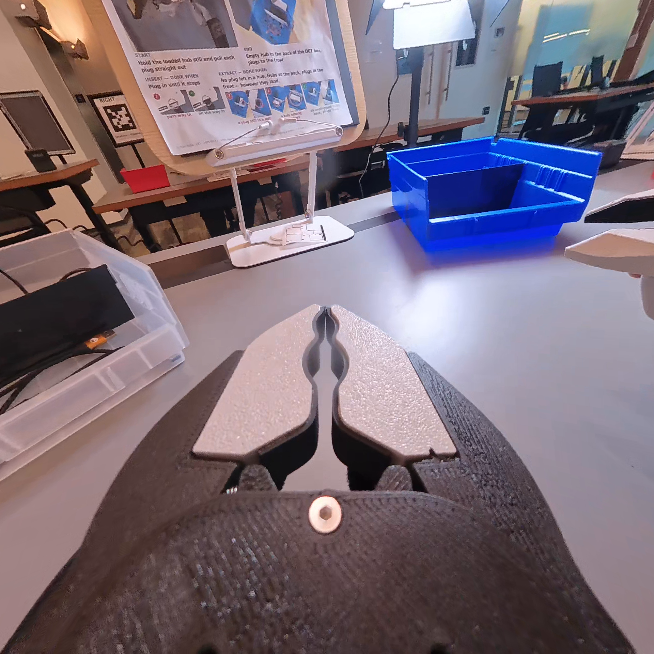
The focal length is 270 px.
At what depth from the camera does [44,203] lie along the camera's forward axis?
4.245ft

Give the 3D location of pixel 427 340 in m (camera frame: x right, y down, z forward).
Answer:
(0.098, 0.013, 0.268)

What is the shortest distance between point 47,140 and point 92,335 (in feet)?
7.75

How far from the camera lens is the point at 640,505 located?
5.83 inches

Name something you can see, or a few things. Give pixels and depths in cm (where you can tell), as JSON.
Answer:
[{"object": "bench", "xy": [460, 354], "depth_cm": 24.8}, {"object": "clear bin", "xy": [155, 339]}, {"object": "silver hex-socket screw", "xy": [325, 514], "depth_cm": 5.2}, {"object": "cables", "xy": [53, 364]}]

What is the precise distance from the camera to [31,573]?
159 mm

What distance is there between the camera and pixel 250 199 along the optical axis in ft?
5.50

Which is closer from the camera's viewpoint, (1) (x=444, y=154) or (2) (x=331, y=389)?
(2) (x=331, y=389)

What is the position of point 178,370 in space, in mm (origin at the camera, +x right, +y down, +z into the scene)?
(-152, 44, 281)

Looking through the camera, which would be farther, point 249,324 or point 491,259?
point 491,259

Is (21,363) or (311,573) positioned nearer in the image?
(311,573)

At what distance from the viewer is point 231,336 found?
0.32 metres

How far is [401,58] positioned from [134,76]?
16.991 ft

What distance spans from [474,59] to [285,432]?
6.62 m

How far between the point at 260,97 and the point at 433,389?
467 millimetres

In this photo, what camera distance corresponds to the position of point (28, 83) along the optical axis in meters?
2.88

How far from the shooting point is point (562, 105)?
254.4 centimetres

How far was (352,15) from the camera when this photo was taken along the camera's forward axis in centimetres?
355.3
